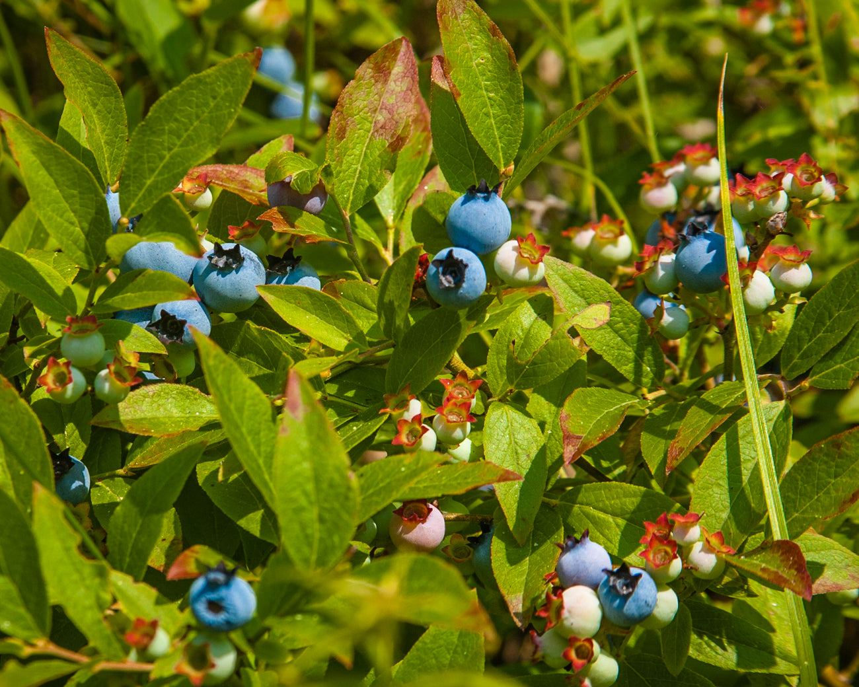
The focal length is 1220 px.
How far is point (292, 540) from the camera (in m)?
0.130
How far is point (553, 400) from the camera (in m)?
0.168
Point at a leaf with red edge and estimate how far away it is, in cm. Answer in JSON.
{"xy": [372, 125], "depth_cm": 17.2}
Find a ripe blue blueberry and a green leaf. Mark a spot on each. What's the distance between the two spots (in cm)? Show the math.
Ripe blue blueberry: pixel (158, 259), depth ≈ 16.0 cm
Green leaf: pixel (311, 481), depth ≈ 13.0 cm
Offset across the image ≈ 3.5 cm
Depth offset = 16.0 - 13.0 = 3.0 cm
Straight-line distance = √(offset across the image² + depth offset²) = √(3.5² + 3.0²) = 4.6 cm
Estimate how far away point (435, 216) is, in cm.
17.6
